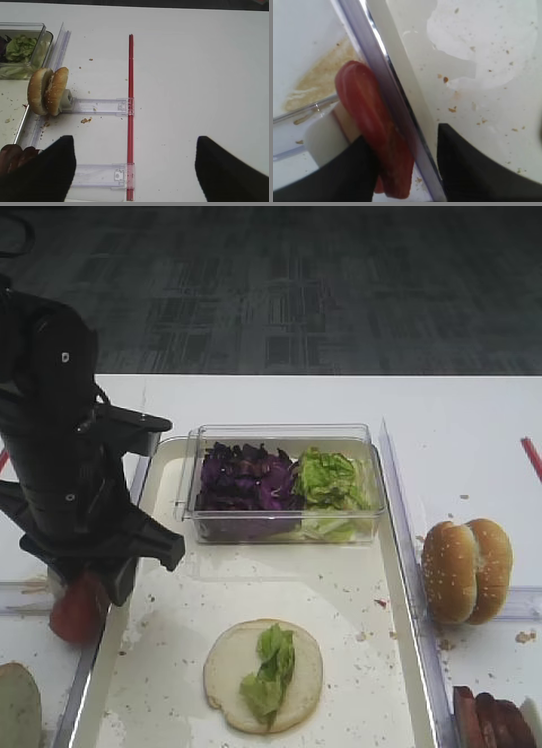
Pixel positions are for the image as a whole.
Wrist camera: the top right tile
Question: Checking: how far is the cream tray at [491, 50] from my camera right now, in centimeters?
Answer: 14.1 cm from the camera.

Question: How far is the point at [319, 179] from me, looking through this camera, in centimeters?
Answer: 6.6 cm, roughly.

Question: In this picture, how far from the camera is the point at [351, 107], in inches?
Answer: It's roughly 4.1 in from the lens.

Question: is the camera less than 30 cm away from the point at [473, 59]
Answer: Yes

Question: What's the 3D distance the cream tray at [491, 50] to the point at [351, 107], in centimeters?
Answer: Roughly 9.9 cm.

